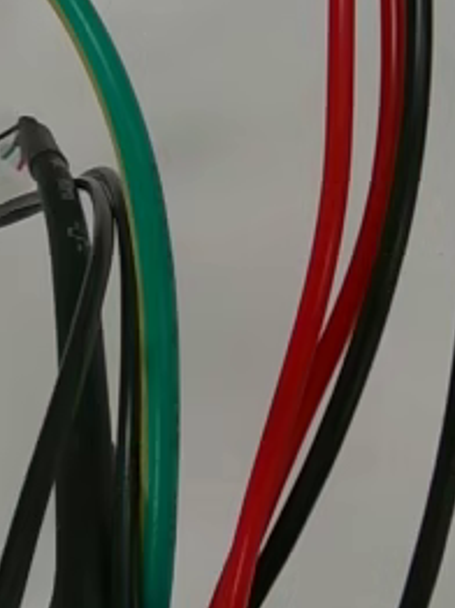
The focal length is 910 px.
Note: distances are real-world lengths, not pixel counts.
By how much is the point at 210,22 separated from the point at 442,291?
0.133m

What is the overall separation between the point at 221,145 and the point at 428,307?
0.318ft

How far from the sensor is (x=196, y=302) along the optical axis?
0.330 metres

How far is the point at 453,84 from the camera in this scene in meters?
0.284

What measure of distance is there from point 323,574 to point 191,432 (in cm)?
6.8

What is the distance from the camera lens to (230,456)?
31.8cm

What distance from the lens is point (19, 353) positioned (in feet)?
1.235

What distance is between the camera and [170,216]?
1.109 ft

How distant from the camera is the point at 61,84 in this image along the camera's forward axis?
1.222ft

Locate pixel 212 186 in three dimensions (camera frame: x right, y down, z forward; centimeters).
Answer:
(-0.6, -4.2, 32.9)

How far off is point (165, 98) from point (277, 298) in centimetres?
9.1

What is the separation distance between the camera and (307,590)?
0.299 meters

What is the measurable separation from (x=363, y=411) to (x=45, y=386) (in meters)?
0.139

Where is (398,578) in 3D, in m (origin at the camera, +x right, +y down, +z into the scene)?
(0.053, 0.086, 0.284)

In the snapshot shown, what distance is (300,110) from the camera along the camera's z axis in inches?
12.27

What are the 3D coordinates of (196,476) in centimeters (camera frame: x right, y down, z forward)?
(-1.1, 6.2, 32.6)

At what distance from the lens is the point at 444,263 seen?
0.924 ft
